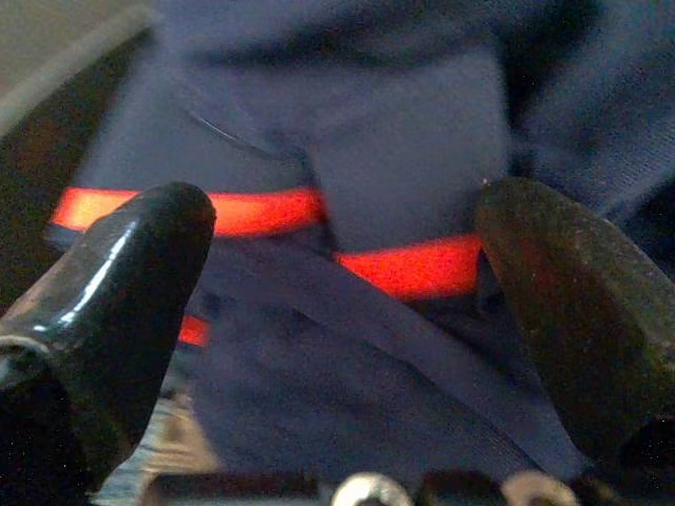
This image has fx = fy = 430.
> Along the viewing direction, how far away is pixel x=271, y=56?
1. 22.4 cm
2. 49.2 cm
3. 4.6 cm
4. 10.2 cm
4.
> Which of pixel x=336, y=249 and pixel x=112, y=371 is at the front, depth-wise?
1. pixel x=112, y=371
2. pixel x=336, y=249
1.
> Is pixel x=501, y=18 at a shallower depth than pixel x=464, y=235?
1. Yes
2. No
1.
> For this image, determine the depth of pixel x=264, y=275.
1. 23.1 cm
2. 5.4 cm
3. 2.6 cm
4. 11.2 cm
4.
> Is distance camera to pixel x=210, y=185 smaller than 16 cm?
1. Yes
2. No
1.
